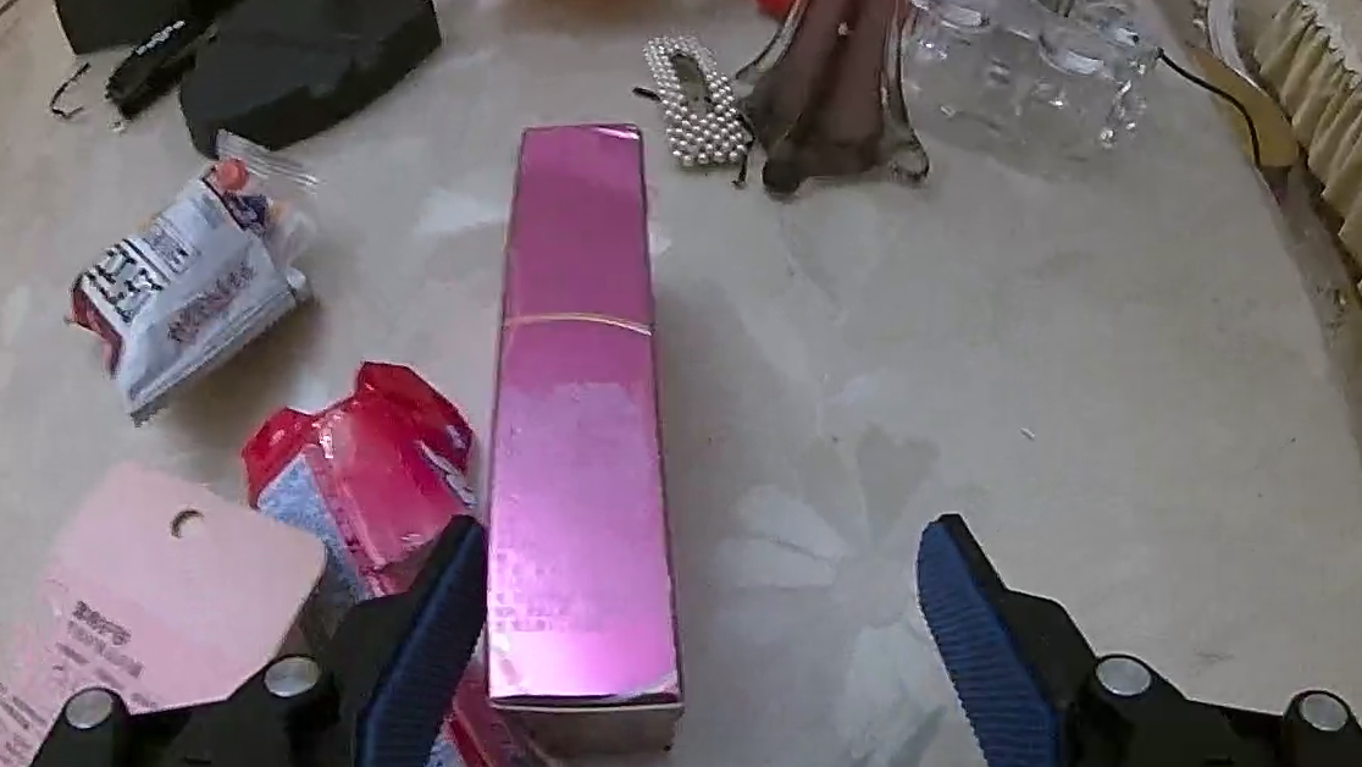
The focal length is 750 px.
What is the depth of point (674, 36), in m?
0.296
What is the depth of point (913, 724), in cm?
14.2
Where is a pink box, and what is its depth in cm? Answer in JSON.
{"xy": [577, 535], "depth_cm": 10.7}
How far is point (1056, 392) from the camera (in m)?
0.199
